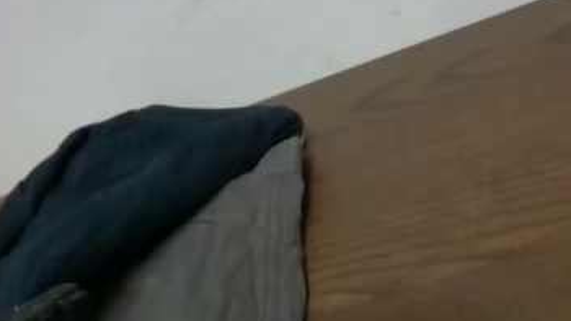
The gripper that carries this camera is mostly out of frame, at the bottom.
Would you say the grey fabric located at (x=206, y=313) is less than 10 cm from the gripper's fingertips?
no
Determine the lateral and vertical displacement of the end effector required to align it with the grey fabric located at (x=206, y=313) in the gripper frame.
left 8.2 cm, down 15.1 cm
